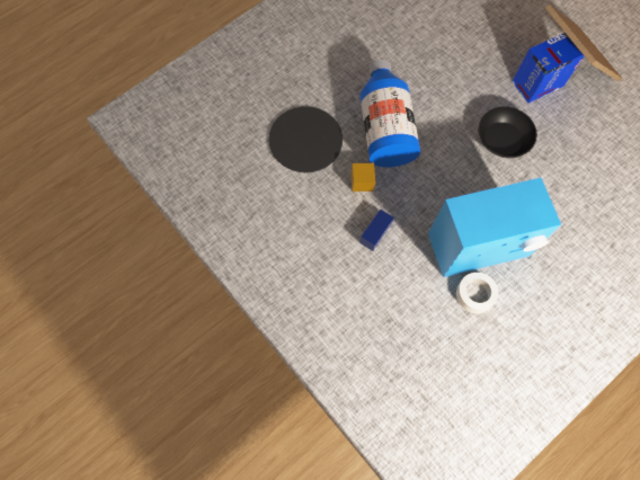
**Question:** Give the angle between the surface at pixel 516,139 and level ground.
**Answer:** Approximately 2 degrees.

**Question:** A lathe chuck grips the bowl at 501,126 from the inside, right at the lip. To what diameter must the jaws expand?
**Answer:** Approximately 77 millimeters.

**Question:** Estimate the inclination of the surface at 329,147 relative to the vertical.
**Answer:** Approximately 90 degrees.

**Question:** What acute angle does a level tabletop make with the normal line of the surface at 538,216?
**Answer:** Approximately 90 degrees.

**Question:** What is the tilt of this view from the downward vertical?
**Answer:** Approximately 20 degrees.

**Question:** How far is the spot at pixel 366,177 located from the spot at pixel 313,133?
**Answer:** Approximately 109 millimeters.

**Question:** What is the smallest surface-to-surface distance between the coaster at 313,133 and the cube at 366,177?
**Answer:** Approximately 29 millimeters.

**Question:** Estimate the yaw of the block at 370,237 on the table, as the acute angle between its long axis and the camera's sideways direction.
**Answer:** Approximately 56 degrees.

